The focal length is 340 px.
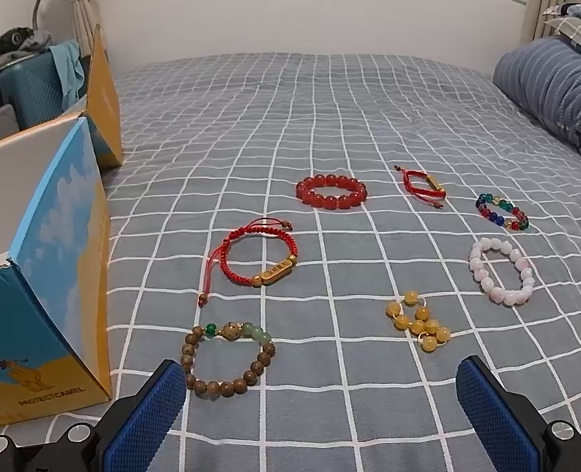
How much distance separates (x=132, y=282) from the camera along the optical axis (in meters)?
0.255

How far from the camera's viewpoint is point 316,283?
0.252 meters

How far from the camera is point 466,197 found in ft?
1.182

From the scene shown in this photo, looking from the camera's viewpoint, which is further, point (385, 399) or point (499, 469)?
point (385, 399)

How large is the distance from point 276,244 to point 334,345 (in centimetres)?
11.0

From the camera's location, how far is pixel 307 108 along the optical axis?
2.316 feet

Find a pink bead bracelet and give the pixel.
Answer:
(501, 271)

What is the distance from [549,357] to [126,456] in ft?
0.845

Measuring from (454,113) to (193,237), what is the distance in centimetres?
73.3

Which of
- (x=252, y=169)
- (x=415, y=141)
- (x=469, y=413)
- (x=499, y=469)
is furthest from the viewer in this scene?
(x=415, y=141)

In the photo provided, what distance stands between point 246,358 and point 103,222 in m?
0.208

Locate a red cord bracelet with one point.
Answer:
(258,258)

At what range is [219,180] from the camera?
392mm

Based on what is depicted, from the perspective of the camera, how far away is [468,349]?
0.637ft

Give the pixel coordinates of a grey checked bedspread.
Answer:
(322, 459)

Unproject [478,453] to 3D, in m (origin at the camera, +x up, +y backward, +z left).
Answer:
(-0.116, -0.131, -0.100)

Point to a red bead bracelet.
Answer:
[331,192]

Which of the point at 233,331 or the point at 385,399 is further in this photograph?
the point at 233,331

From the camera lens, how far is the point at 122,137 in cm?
61.8

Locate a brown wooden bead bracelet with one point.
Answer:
(227, 360)

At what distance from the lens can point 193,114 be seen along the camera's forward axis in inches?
27.61

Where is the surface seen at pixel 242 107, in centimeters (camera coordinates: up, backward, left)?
(29.5, -72.5, 11.3)
